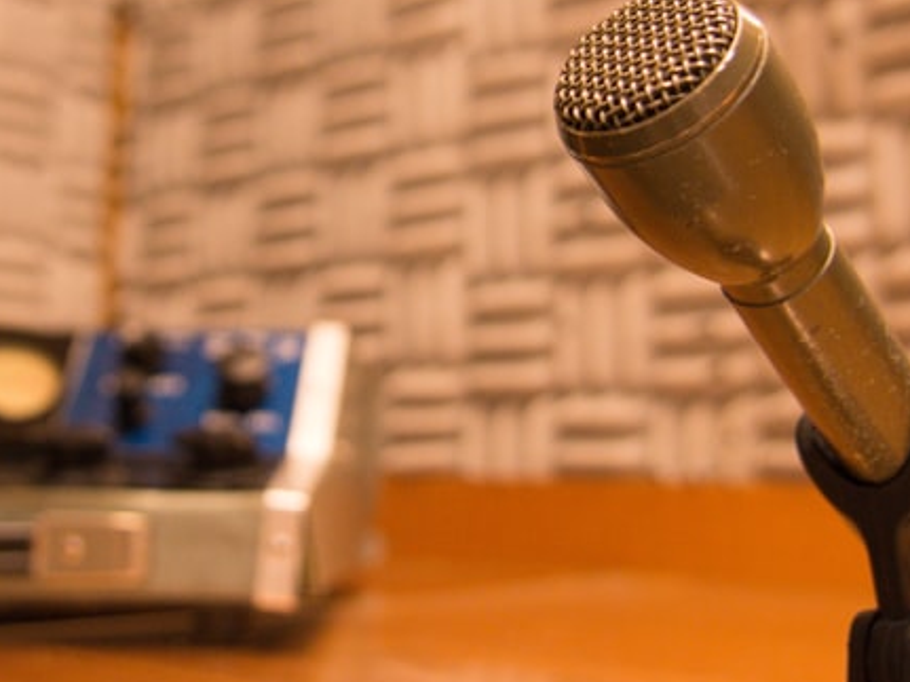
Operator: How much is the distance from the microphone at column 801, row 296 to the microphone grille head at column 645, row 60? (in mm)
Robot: I'd say 58 mm.
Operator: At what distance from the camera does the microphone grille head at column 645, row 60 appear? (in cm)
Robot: About 33.6 cm.
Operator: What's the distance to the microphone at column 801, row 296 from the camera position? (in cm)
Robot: Looks like 35.8 cm.
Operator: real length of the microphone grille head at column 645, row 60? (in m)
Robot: 0.036 m.
